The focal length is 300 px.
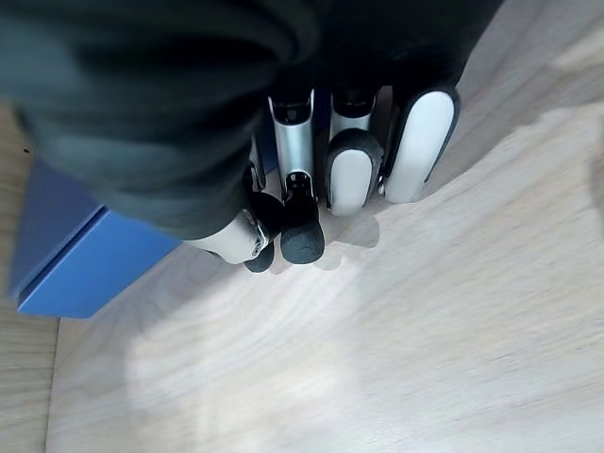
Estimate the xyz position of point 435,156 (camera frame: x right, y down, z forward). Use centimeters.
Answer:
(5.0, -2.8, 10.1)

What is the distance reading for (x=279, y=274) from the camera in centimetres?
16.2

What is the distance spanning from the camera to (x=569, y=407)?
8.8cm

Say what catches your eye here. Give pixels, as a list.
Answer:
- blue folder (86,256)
- smooth wooden shelf (425,359)

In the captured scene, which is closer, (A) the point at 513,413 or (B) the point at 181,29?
(B) the point at 181,29

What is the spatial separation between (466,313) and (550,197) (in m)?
0.049

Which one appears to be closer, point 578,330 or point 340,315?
point 578,330

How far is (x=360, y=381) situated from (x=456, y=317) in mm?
47

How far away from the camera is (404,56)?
0.075 metres

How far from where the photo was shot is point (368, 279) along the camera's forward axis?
0.133 metres

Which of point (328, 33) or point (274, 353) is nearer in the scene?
point (328, 33)

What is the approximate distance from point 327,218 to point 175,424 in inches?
6.33

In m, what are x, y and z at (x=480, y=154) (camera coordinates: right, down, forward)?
(0.075, -0.034, 0.118)

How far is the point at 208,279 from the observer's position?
0.645 ft

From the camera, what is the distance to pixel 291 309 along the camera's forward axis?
154 millimetres

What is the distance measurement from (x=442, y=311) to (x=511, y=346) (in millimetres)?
23

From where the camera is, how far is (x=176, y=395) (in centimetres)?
19.3

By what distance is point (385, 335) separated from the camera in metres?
0.124
